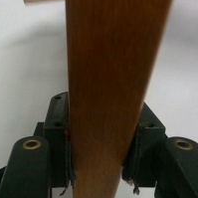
Input: What is the direct line distance between point column 159, row 142 and the rail near column 112, row 84?
Output: 3.4 cm
Input: Along the viewing direction, how far away is the rail near column 112, row 84?
Output: 6.1 cm
Input: How far from point column 90, row 96 is point column 133, row 107?
Output: 1.4 cm
Input: What is the distance between the camera and point column 151, row 93?
Output: 20.7 cm
Input: Is point column 159, row 142 more than 4 cm from where the picture was taken?
Output: yep
Input: how far away is point column 90, row 96 from the camera in this shot
Output: 6.3 cm
Input: From the camera, how far is point column 133, row 91?
Output: 6.4 cm
